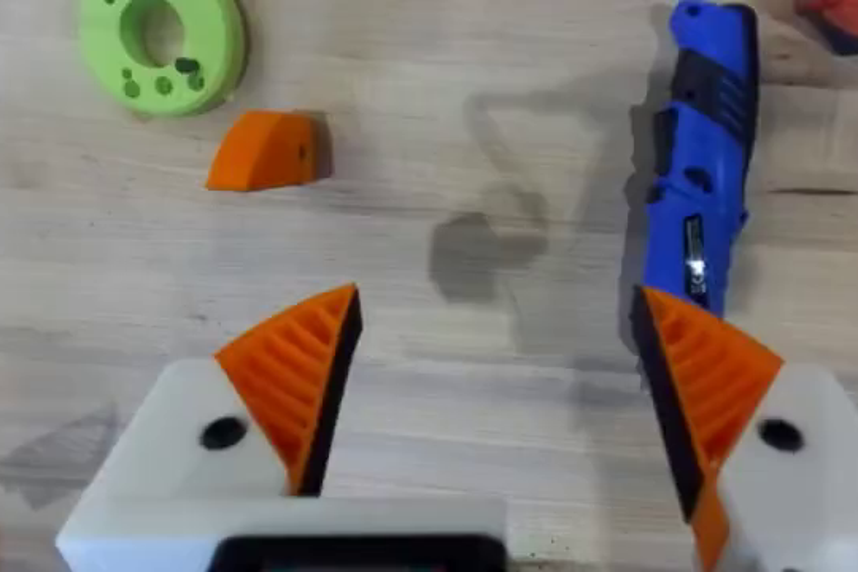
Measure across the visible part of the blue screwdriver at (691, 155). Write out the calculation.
Real size ≈ 4.9 cm
Edges: (654, 152), (749, 162)
Apparent size = √((749 − 654)² + (162 − 152)²) = 96 px
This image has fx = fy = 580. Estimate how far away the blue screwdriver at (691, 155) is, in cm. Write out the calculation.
Distance = focal length × real size ÷ apparent size = 580 × 4.9 ÷ 96 = 29.6 cm
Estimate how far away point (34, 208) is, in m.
0.367
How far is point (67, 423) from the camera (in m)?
0.401
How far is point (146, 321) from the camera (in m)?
0.380
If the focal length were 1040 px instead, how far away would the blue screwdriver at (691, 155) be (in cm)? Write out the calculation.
Distance = focal length × real size ÷ apparent size = 1040 × 4.9 ÷ 96 = 53.1 cm
